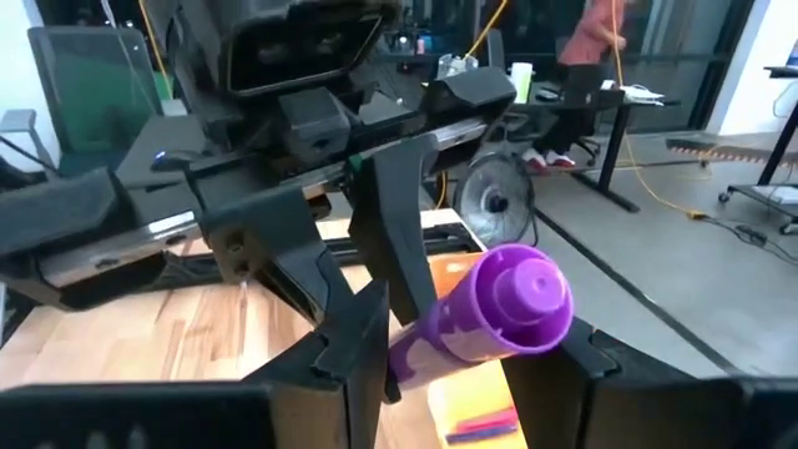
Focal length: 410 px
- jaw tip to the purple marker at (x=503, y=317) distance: 4.1cm
